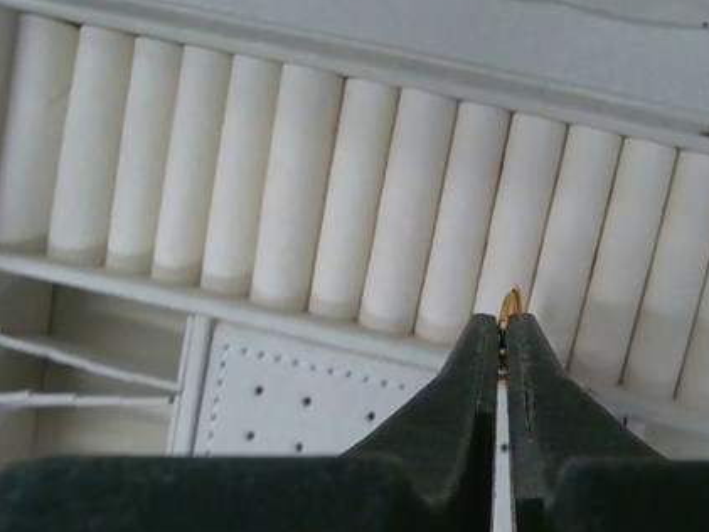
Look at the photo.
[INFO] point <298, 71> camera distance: 18.1 cm.
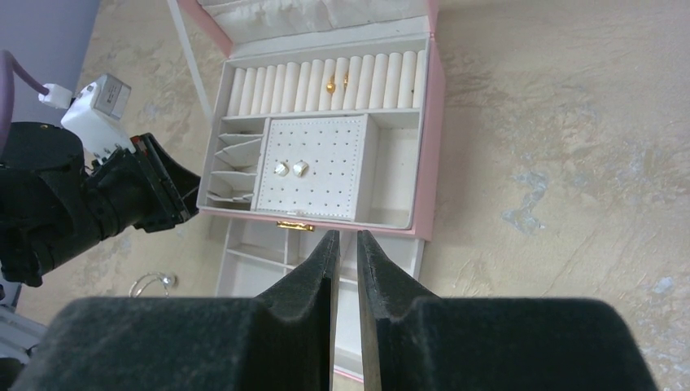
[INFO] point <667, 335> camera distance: 26.8 cm.
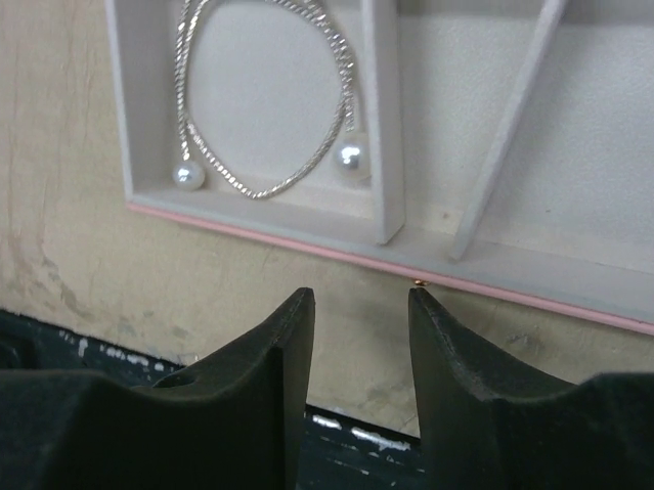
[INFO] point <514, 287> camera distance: 11.7 cm.
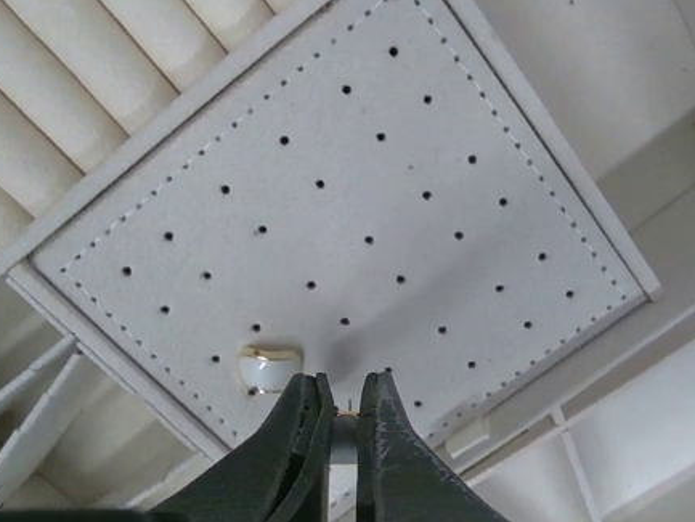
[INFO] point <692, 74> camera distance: 17.5 cm.
